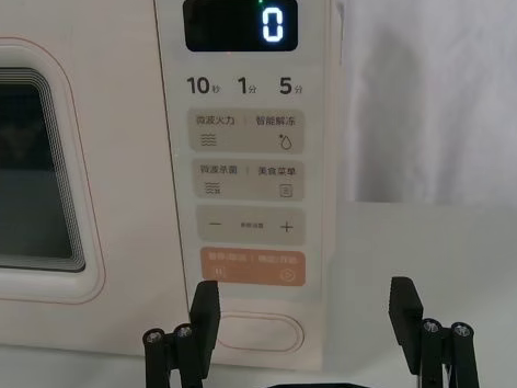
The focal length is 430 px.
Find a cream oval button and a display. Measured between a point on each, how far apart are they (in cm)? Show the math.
Cream oval button: pixel (244, 331), depth: about 25.8 cm
Display: pixel (220, 24), depth: about 19.8 cm
Difference in the image plane: about 16.7 cm
Depth difference = 25.8 - 19.8 = 6.0 cm
Distance = sqrt(difference in the image plane^2 + depth difference^2) = sqrt(16.7^2 + 6.0^2) = 17.7 cm
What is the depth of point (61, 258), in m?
0.263
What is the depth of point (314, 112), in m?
0.208
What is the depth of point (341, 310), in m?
0.336
